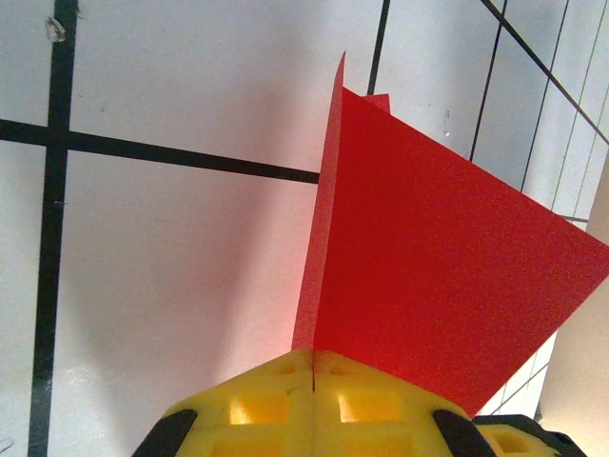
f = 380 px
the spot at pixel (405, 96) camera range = 16 cm
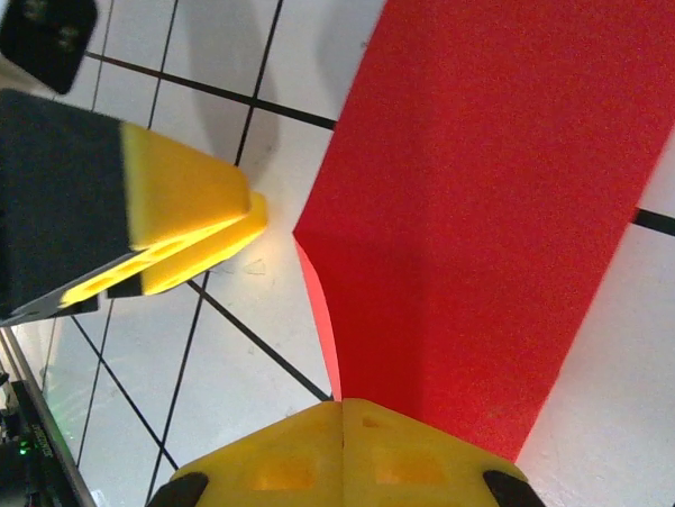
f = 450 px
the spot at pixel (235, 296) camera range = 21 cm
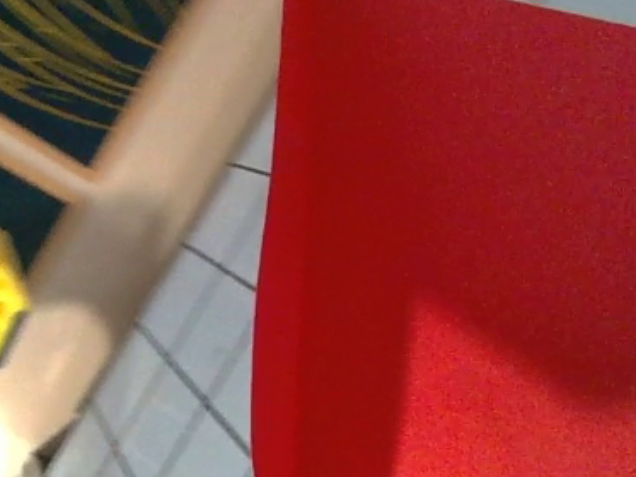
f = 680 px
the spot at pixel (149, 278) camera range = 75 cm
